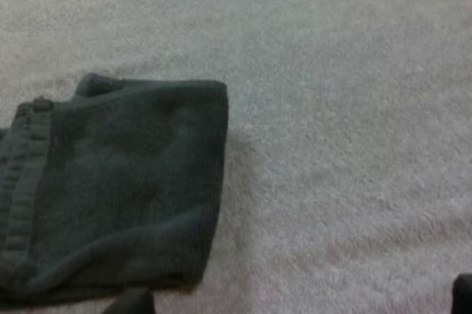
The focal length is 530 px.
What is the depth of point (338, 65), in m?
0.443
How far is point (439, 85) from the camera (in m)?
0.430
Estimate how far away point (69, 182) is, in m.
0.341
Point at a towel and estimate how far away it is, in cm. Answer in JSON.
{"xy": [105, 185], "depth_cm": 33.8}
